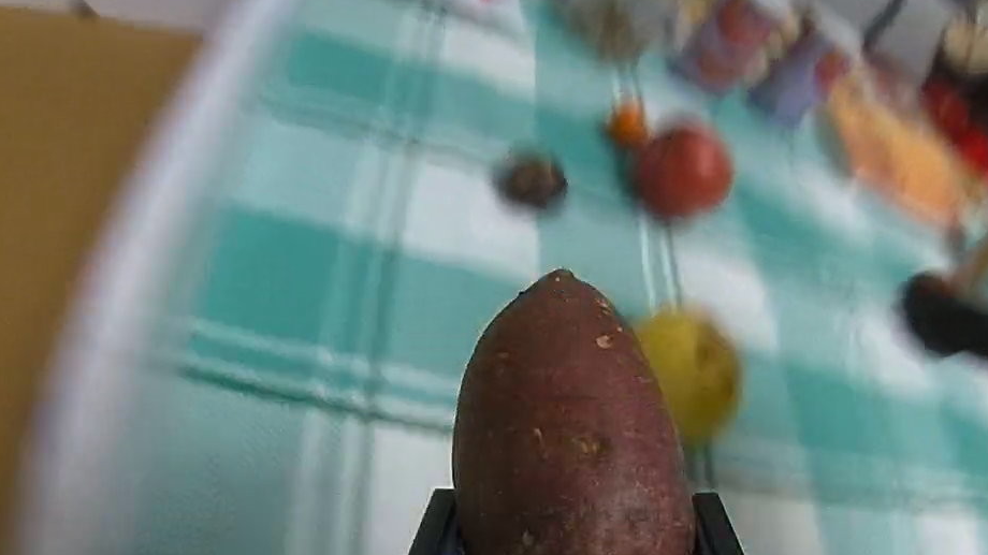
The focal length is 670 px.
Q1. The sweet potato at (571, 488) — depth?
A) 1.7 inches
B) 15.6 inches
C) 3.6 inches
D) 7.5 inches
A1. C) 3.6 inches

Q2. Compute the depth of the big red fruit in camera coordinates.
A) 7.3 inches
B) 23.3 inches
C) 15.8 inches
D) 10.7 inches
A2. C) 15.8 inches

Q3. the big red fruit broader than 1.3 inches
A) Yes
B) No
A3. A) Yes

